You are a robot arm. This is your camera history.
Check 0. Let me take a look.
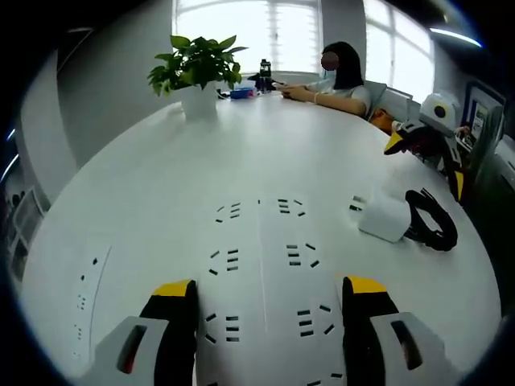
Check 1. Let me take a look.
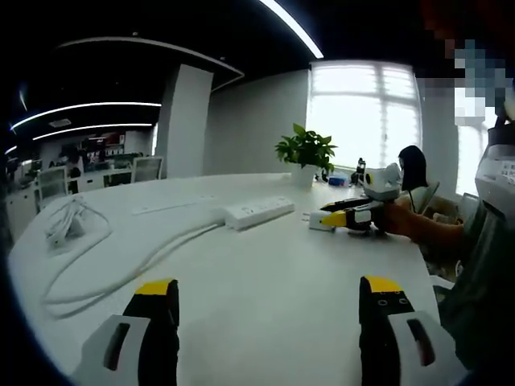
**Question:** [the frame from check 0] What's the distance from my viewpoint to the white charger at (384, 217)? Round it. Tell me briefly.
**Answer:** The estimated depth of the white charger at (384, 217) from the camera is 12 centimetres.

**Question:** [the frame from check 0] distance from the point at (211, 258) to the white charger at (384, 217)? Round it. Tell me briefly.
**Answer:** The distance separating the point at (211, 258) and the white charger at (384, 217) is roughly 14 centimetres.

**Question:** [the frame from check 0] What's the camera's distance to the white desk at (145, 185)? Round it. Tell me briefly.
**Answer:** The white desk at (145, 185) lies at roughly 23 centimetres from the camera.

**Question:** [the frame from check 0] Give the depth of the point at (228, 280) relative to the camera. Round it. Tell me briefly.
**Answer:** The point at (228, 280) sits 9 centimetres from the camera.

